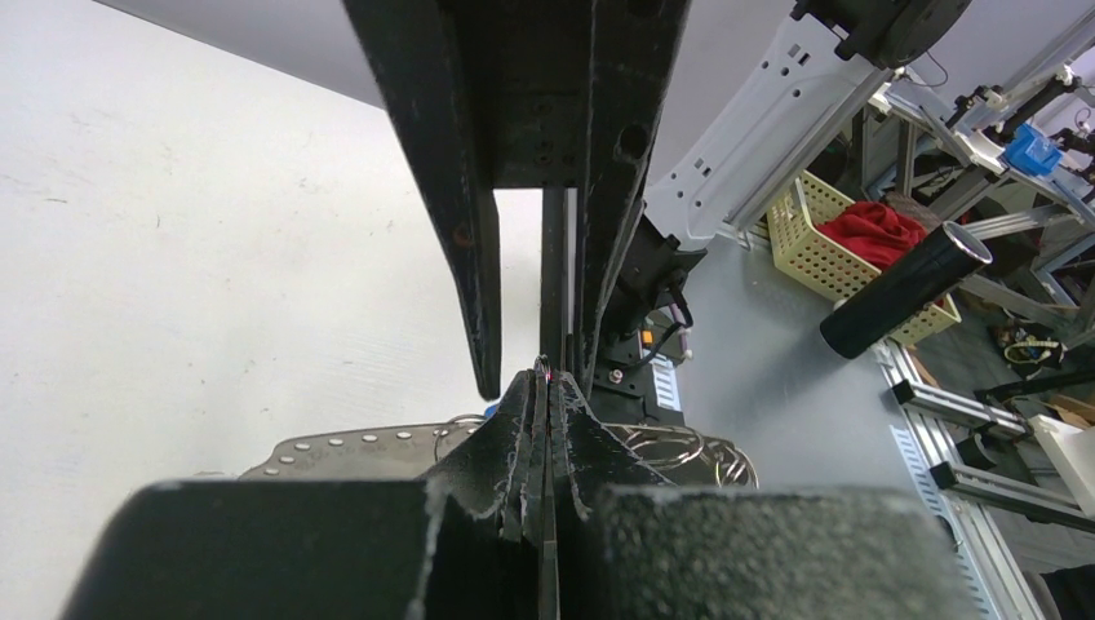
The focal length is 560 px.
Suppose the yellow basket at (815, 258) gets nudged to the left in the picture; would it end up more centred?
Yes.
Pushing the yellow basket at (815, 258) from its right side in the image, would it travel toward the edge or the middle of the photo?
The middle.
